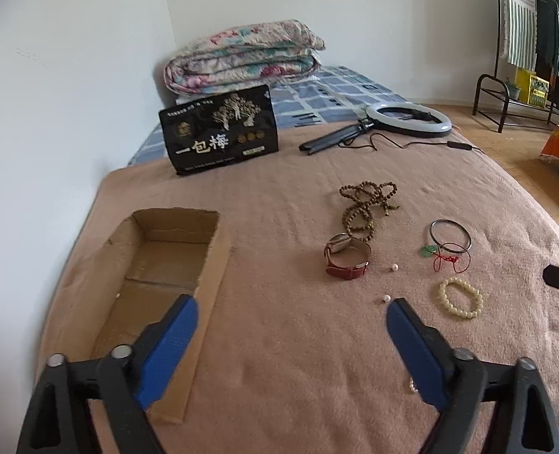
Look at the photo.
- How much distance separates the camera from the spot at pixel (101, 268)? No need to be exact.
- 12 in.
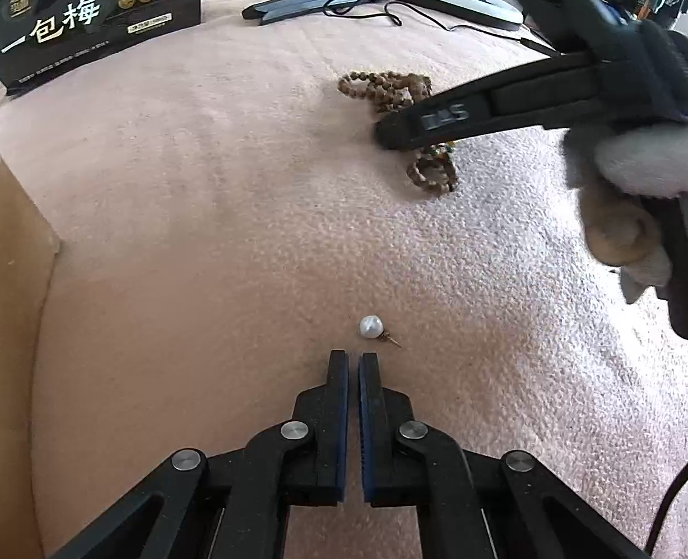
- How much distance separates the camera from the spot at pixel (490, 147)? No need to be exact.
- 8 in.
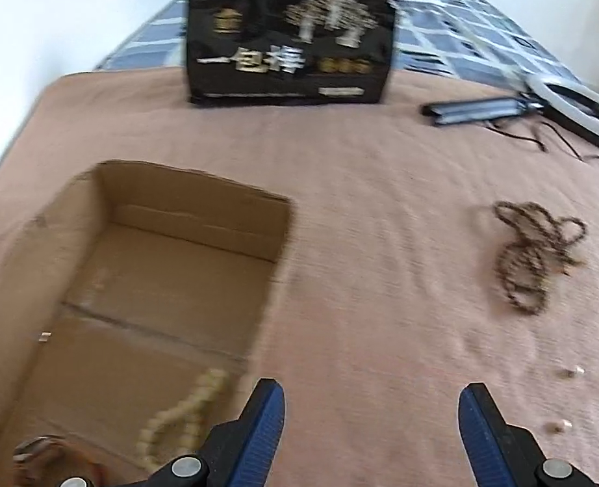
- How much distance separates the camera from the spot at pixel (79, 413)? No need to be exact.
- 8 in.
